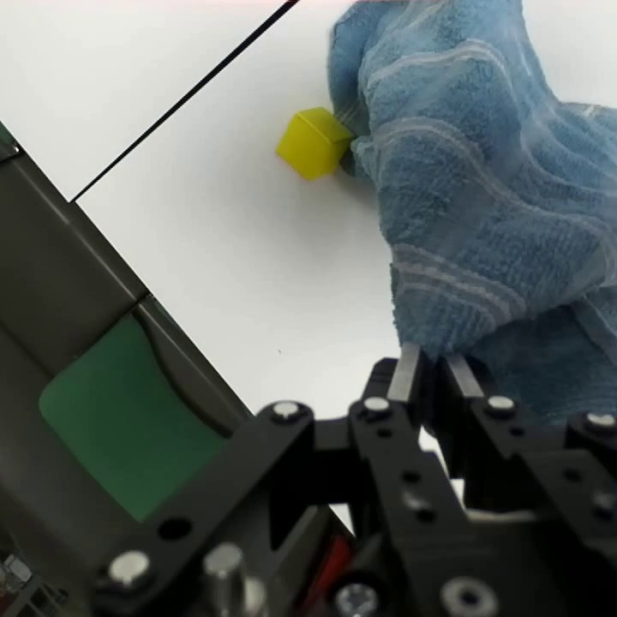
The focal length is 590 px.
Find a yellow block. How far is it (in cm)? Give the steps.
Location: (313, 146)
Opposite edges: (291, 121), (337, 164)
Size in pixels = sqrt((337 - 291)**2 + (164 - 121)**2) = 63 px
Real size ~ 6.3 cm
Depth = focal length * real size / size in pixels = 590 * 6.3 / 63 = 59.0 cm
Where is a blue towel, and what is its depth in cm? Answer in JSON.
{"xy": [511, 284], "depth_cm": 16.6}
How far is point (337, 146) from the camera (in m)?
0.590
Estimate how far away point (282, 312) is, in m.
0.781
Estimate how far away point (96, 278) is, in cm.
134.8
